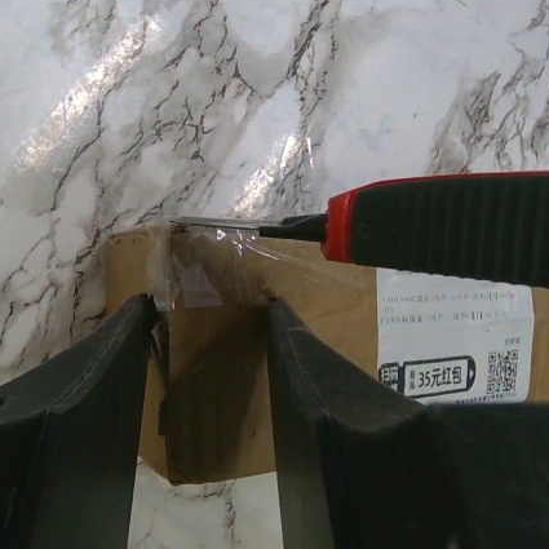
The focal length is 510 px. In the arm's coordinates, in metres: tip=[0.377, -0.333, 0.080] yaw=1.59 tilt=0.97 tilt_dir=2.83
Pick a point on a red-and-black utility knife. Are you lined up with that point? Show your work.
Red-and-black utility knife: pixel (534, 229)
Going straight down, the gripper lands at: (207, 308)
Gap right in the picture ≈ 0.010 m
Gap up in the picture ≈ 0.019 m
Picture right, in the arm's axes = (cos(yaw), sin(yaw)) = (cos(1.59), sin(1.59)) = (-0.019, 1.000)
Picture up, in the arm's axes = (-sin(yaw), cos(yaw)) = (-1.000, -0.019)
Move = gap right × picture right + gap up × picture up = 0.010 × (-0.019, 1.000) + 0.019 × (-1.000, -0.019) = (-0.019, 0.010) m
Target = tip + move = (0.377, -0.333) + (-0.019, 0.010) = (0.358, -0.323) m
Distance to move = √((-0.019)² + 0.010²) = 0.021 m
Lined up (within 0.02 m)? 0.021 ≥ 0.02, so no
